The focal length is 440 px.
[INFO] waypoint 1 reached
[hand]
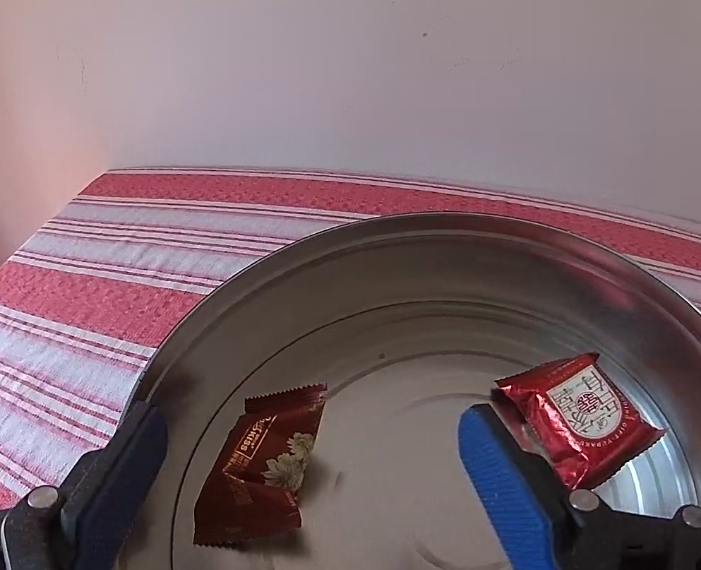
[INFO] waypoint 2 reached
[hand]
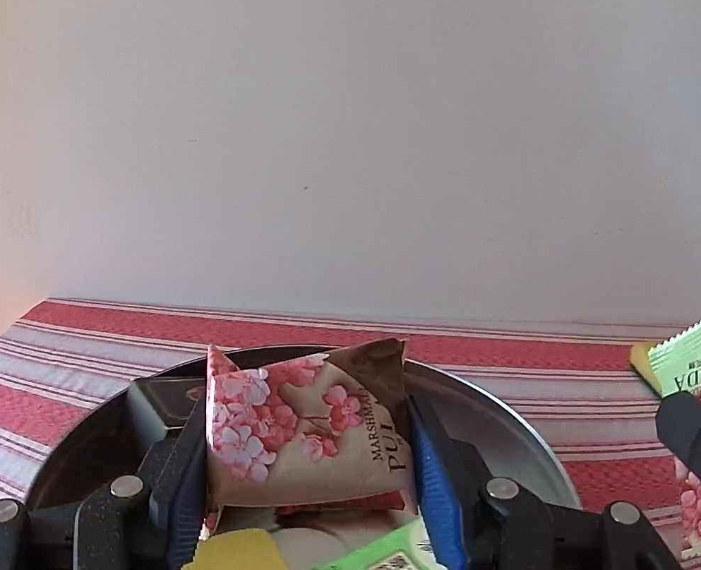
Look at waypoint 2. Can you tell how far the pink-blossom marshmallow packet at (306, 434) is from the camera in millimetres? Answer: 94
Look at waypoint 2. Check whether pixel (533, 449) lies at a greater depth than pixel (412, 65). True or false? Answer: false
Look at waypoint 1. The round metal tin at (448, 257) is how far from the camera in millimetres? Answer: 244
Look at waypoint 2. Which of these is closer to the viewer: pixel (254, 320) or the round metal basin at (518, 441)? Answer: round metal basin at (518, 441)
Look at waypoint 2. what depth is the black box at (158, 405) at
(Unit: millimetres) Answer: 213
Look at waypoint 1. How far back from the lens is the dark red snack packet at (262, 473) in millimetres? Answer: 153
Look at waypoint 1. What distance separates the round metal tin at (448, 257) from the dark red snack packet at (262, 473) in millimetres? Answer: 154
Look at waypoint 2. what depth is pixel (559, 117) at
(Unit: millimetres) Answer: 368
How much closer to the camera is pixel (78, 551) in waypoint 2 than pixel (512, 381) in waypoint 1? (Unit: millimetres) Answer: 153
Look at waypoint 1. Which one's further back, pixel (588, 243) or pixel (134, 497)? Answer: pixel (588, 243)
